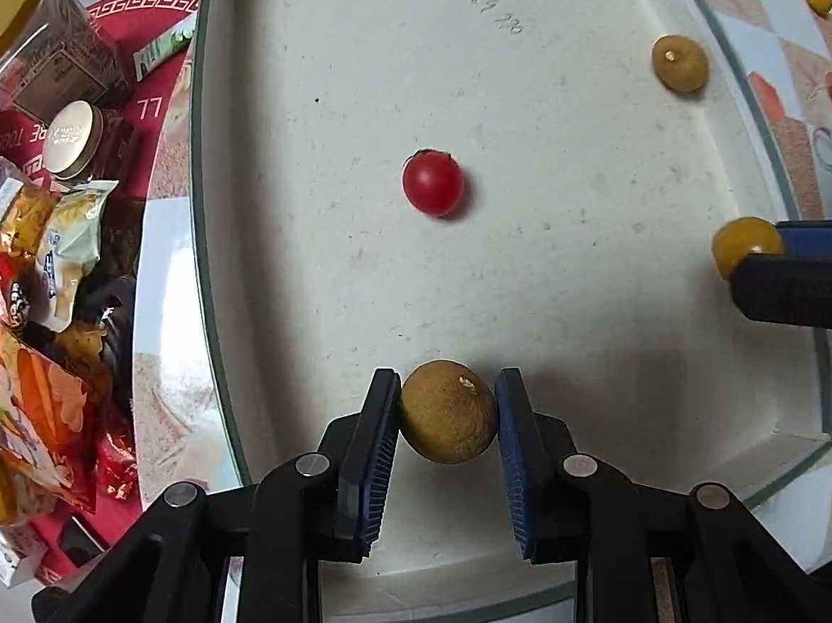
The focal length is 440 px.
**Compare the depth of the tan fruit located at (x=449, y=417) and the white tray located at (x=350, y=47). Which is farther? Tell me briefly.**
The white tray lies farther out.

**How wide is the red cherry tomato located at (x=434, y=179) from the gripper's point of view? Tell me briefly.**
It's about 2.0 cm across.

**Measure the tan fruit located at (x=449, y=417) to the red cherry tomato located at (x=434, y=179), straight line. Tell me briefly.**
My estimate is 7.3 cm.

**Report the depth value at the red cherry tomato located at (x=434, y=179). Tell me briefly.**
13.8 cm.

